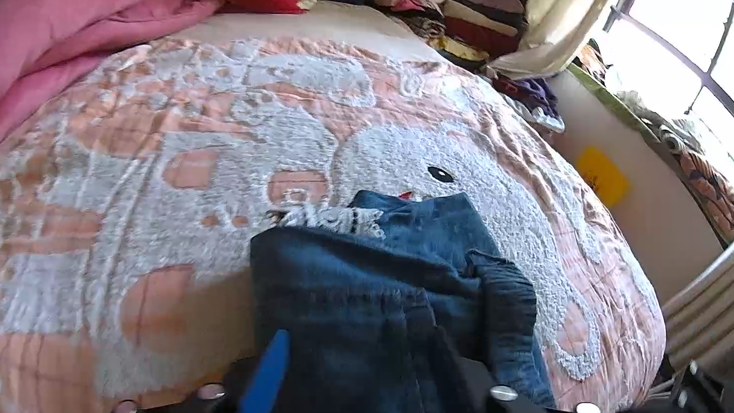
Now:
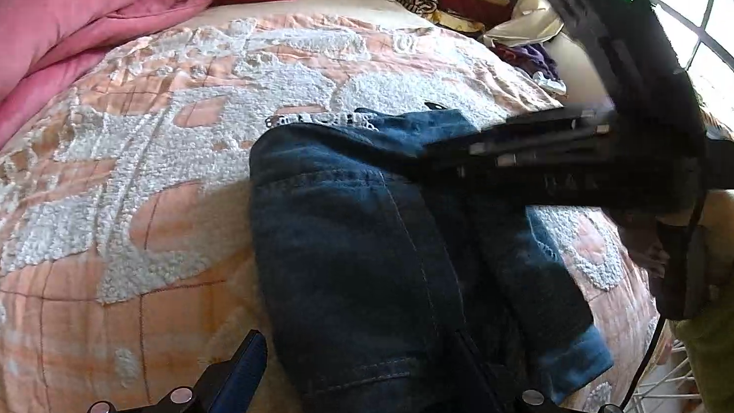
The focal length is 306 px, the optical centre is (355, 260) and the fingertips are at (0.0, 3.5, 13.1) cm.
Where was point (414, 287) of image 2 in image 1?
out of view
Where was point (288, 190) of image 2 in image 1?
[297, 314]
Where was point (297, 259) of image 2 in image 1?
[303, 392]
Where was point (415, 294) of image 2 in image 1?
out of view
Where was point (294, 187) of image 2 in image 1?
[303, 310]
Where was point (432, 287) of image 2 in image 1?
out of view
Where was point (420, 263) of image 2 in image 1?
[421, 399]
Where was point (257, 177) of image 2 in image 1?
[260, 285]
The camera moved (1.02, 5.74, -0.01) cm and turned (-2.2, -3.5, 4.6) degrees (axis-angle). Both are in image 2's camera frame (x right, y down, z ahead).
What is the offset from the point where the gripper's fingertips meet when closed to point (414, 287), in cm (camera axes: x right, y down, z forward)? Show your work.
Same point in image 1: out of view, so can't triangulate
Depth: about 11.6 cm
Right of the camera = (x - centre x) * depth / focal length = (414 - 355) * 11.6 / 306 = 2.2 cm
Down from the camera = (y - centre y) * depth / focal length = (287 - 260) * 11.6 / 306 = 1.0 cm
Offset = (right, down, depth) - fingertips = (2.2, 1.0, 11.6) - (0.0, 3.5, 13.1) = (2.2, -2.5, -1.5) cm
Is that point where the fingertips would close? no
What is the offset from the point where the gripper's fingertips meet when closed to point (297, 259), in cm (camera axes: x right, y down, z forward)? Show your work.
Same point in image 1: (303, 392)
Lens distortion: too large to triangulate
Depth: about 12.2 cm
Right of the camera = (x - centre x) * depth / focal length = (297 - 355) * 12.2 / 306 = -2.3 cm
Down from the camera = (y - centre y) * depth / focal length = (259 - 260) * 12.2 / 306 = 0.0 cm
Offset = (right, down, depth) - fingertips = (-2.3, 0.0, 12.2) - (0.0, 3.5, 13.1) = (-2.3, -3.5, -0.9) cm
Is that point where the fingertips would close? no
